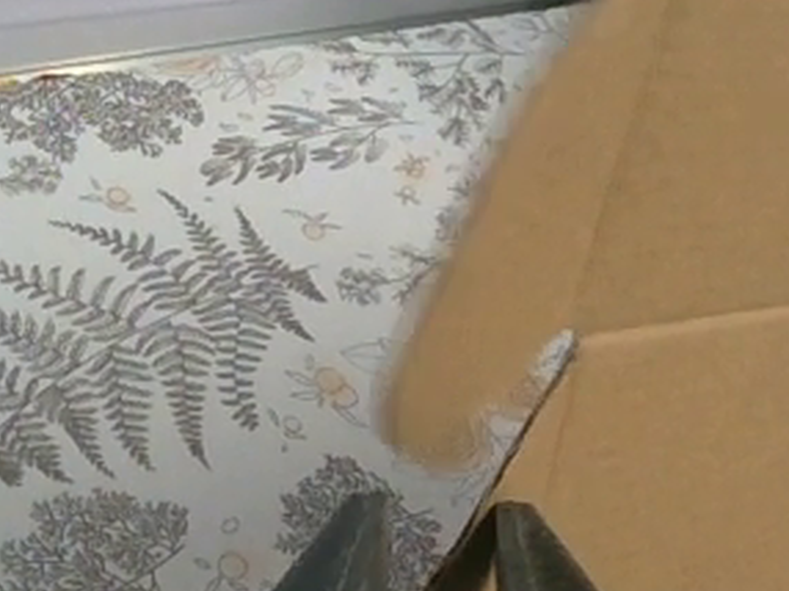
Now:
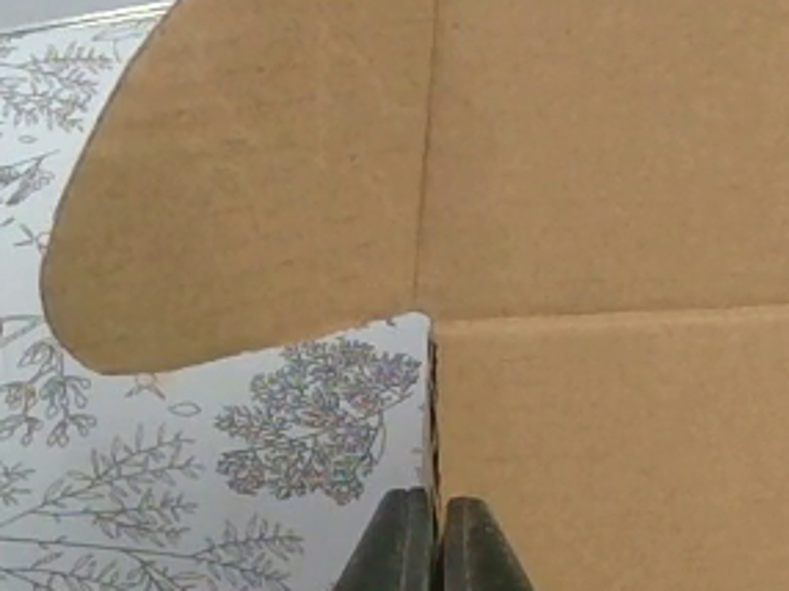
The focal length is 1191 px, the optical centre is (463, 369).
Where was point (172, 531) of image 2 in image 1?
out of view
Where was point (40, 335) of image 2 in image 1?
out of view
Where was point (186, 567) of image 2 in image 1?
out of view
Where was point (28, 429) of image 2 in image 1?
out of view
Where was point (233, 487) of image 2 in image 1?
out of view
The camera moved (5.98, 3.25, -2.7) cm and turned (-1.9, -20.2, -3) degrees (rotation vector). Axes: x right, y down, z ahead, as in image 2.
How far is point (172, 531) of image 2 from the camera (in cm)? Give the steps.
Same point in image 1: out of view, so can't triangulate
Estimated depth ~ 36.0 cm
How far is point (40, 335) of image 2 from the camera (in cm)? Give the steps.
Same point in image 1: out of view, so can't triangulate
Estimated depth ~ 38.4 cm
